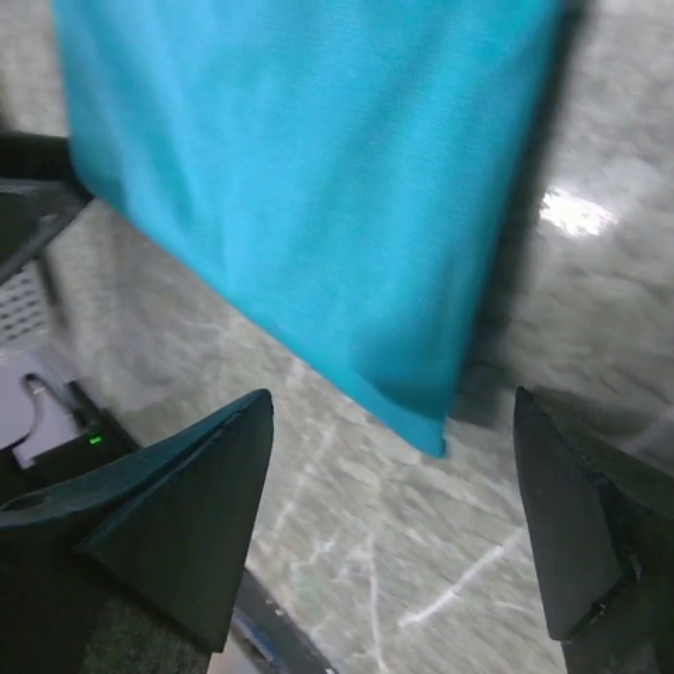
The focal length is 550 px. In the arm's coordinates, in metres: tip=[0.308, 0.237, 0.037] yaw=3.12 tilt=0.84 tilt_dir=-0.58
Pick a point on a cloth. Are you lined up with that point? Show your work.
Cloth: at (318, 150)
Going straight down, the gripper lands at: (415, 389)
Gap right in the image ≈ -0.035 m
Gap up in the image ≈ 0.061 m
Image right, in the arm's axes = (cos(yaw), sin(yaw)) = (cos(3.12), sin(3.12)) = (-1.000, 0.022)
Image up, in the arm's axes = (-sin(yaw), cos(yaw)) = (-0.022, -1.000)
Move = gap right · image right + gap up · image up = -0.035 · (-1.000, 0.022) + 0.061 · (-0.022, -1.000) = (0.034, -0.062) m
Target = tip + move = (0.308, 0.237) + (0.034, -0.062) = (0.342, 0.175) m
Length of the move = √(0.034² + (-0.062)²) = 0.071 m
Lined up (within 0.02 m)? 0.071 ≥ 0.02, so no
